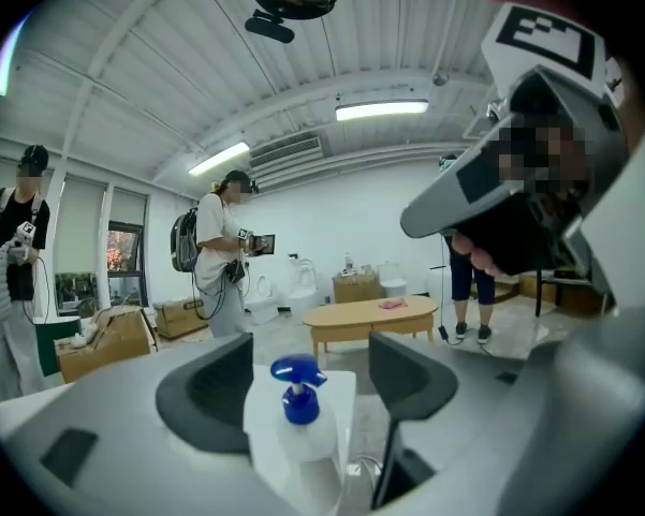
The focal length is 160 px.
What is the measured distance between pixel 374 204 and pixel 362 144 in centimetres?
114.0

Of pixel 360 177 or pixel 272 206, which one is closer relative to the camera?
pixel 360 177

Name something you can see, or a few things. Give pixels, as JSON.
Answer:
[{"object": "bottle", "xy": [297, 444]}]

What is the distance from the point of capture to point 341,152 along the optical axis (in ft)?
8.97

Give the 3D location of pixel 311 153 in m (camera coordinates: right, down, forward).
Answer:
(-0.164, -1.677, 2.330)

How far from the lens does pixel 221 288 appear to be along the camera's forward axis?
83.0cm

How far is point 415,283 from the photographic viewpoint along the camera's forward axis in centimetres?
251.0

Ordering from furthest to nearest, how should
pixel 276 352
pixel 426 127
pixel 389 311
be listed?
pixel 426 127 > pixel 276 352 > pixel 389 311

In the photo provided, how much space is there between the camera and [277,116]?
1692 mm

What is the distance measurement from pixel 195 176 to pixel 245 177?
8.451ft

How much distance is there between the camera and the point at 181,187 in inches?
97.13

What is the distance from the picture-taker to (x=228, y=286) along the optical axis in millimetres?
855

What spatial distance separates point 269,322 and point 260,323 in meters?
0.15

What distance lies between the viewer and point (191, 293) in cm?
272.4

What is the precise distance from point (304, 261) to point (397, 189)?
81.92 inches

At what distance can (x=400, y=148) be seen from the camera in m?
2.19

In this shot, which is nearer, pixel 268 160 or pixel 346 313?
pixel 346 313

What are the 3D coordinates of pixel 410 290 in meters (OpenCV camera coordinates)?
(1.476, 0.544, 2.522)
